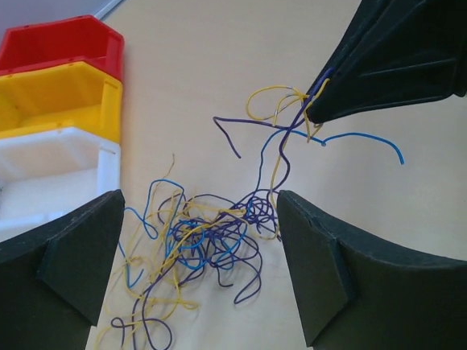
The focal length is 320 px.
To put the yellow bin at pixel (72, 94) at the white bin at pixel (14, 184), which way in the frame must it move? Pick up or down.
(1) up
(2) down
(2) down
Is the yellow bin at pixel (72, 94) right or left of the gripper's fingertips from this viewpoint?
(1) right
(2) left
(2) left
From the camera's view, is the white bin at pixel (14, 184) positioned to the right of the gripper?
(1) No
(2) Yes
(1) No
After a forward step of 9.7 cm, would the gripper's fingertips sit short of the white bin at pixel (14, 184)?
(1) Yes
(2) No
(1) Yes
